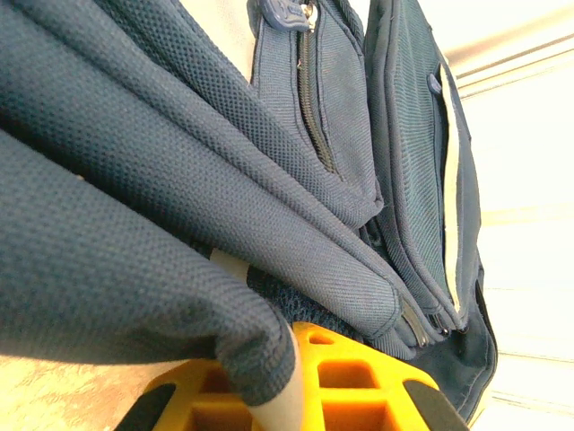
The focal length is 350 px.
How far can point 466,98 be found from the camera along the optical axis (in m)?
0.627

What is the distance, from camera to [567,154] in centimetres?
52.4

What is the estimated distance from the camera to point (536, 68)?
1.813 ft

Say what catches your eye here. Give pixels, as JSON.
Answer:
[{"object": "blue cloth", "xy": [179, 180]}]

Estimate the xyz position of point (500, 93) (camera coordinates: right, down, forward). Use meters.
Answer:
(0.371, -0.203, 0.590)

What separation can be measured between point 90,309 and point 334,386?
0.169 feet

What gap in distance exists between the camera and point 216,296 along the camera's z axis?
0.056 metres

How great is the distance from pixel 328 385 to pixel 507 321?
0.623 metres

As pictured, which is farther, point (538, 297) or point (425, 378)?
point (538, 297)

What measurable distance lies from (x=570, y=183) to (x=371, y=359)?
24.20 inches

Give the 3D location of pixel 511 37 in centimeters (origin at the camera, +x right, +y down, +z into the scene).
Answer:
(38.1, -29.3, 57.7)

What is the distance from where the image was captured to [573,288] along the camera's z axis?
20.10 inches

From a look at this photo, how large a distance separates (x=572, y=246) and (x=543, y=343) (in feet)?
0.507

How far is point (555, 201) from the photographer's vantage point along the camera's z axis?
0.531 m

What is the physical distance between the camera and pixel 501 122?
0.587 m

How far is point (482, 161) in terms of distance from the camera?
605 mm

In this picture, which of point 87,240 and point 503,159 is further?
point 503,159

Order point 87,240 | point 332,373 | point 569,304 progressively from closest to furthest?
point 87,240 → point 332,373 → point 569,304
